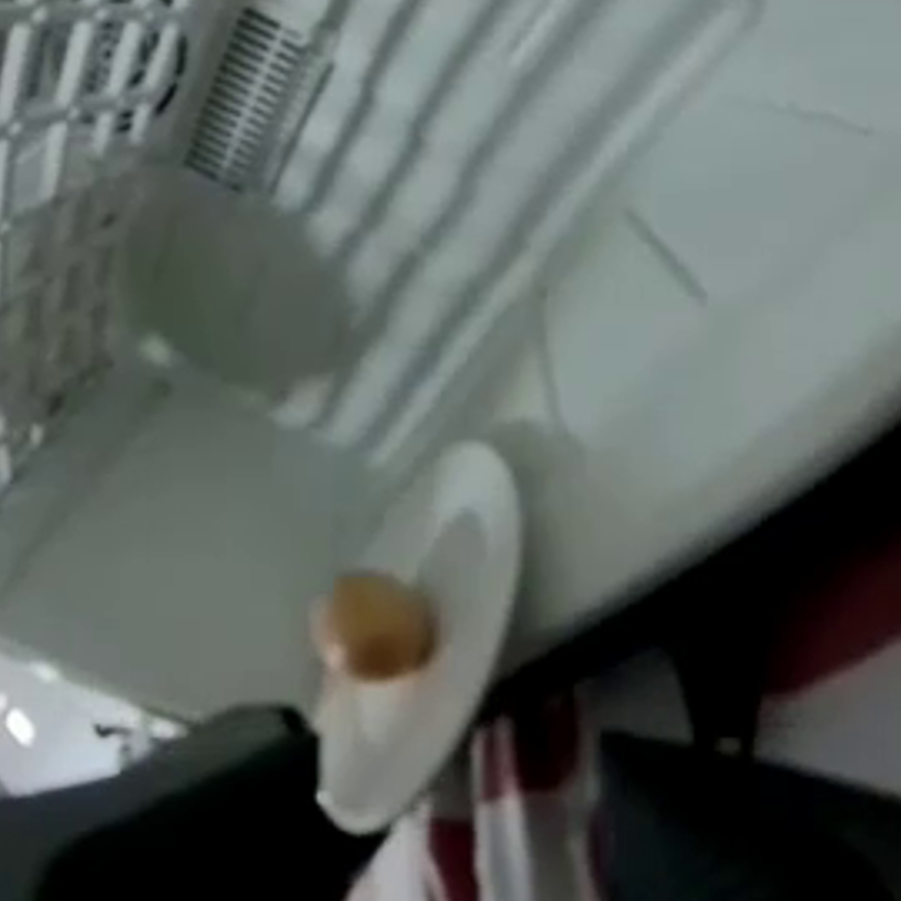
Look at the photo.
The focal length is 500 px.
1. Is the brown egg more than 0.81in in width?
yes
2. Give the depth of the brown egg relative to the camera. Tell me briefly.
6.3in, roughly.
